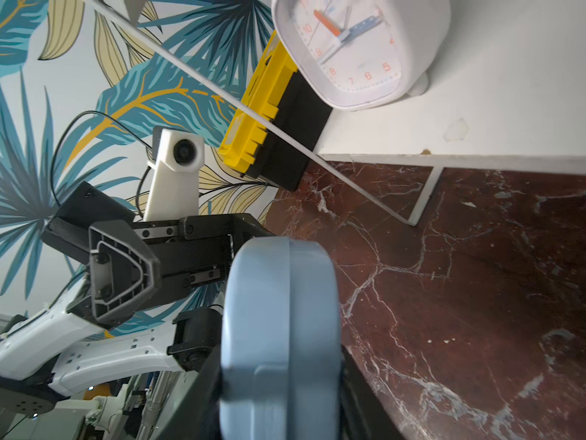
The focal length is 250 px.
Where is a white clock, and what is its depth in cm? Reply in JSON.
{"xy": [360, 46], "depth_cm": 15.2}
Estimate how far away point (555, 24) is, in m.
0.102
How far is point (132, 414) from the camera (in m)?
1.054
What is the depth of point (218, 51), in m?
0.635
